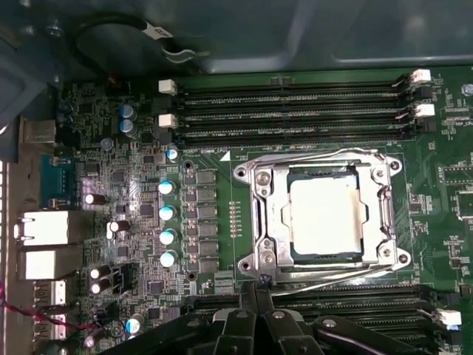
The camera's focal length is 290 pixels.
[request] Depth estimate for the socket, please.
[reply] 6.9 inches
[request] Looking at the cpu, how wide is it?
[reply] 1.6 inches
